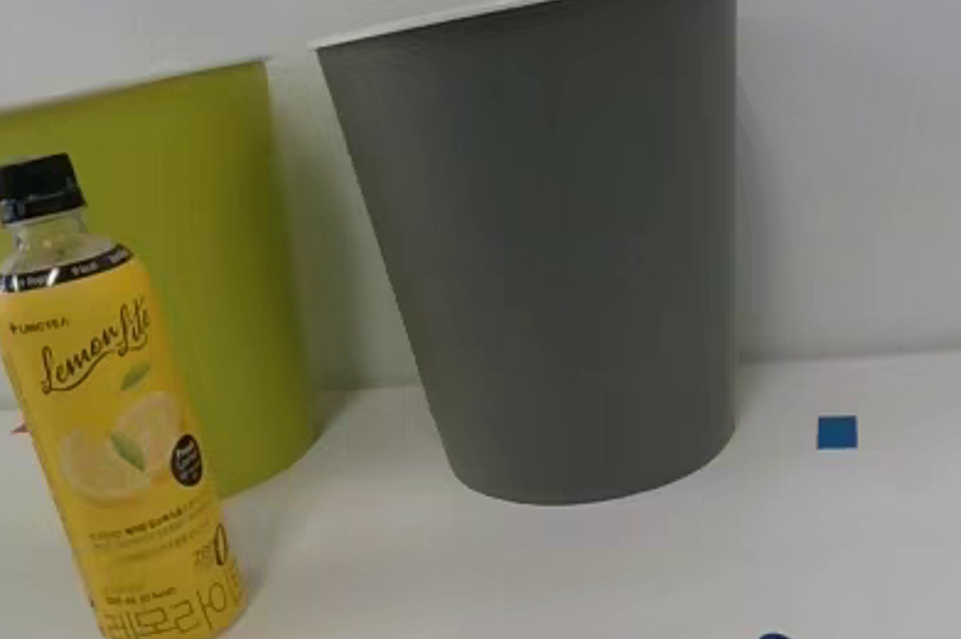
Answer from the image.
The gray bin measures 0.169 metres across.
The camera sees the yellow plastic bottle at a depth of 0.367 metres.
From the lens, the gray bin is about 0.416 metres away.
